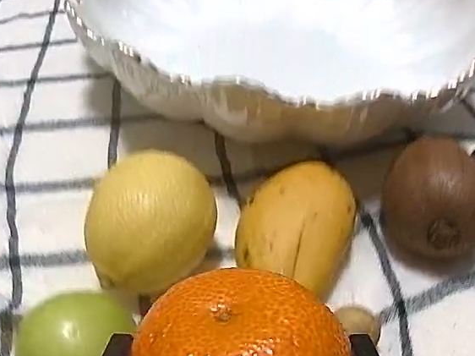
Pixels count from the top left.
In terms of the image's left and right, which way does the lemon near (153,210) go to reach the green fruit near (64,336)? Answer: left
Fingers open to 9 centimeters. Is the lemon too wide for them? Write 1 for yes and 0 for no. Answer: 0
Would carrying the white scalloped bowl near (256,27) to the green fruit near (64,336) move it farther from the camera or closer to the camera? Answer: closer
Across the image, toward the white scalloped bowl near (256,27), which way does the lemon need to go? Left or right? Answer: right
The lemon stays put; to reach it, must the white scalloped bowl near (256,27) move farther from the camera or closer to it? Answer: closer
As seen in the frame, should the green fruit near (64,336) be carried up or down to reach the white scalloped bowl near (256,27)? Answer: up
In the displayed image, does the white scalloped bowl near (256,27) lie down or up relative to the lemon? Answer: up
